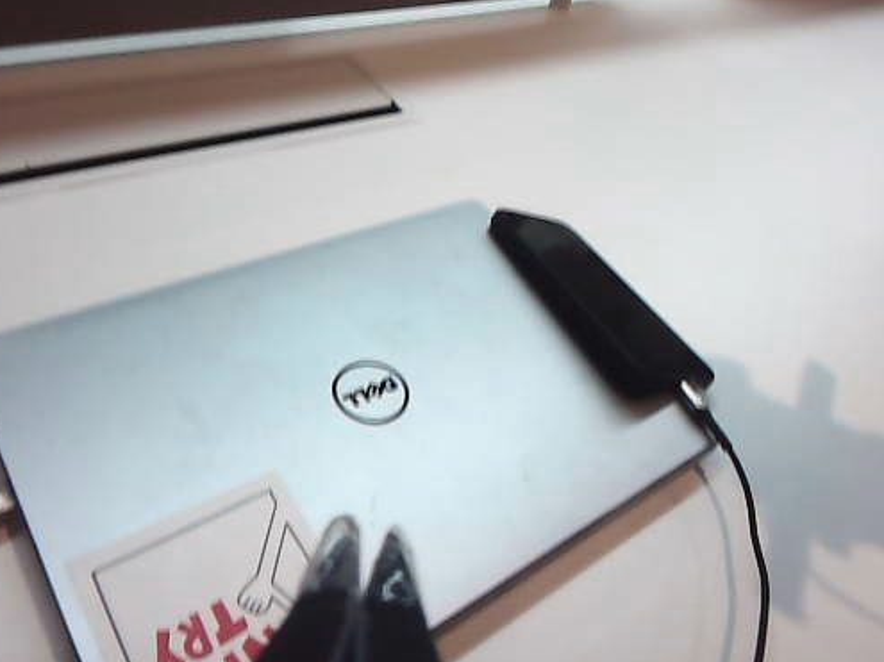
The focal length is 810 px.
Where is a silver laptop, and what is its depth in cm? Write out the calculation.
Location: (199, 386)
Opposite edges: (30, 533), (595, 372)
Apparent size = √((595 - 30)² + (533 - 372)²) = 587 px
True size ≈ 28.8 cm
Depth = focal length × true size / apparent size = 810 × 28.8 / 587 = 39.7 cm
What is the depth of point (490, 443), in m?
0.407
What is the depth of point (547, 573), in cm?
38.0
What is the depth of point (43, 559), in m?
0.318
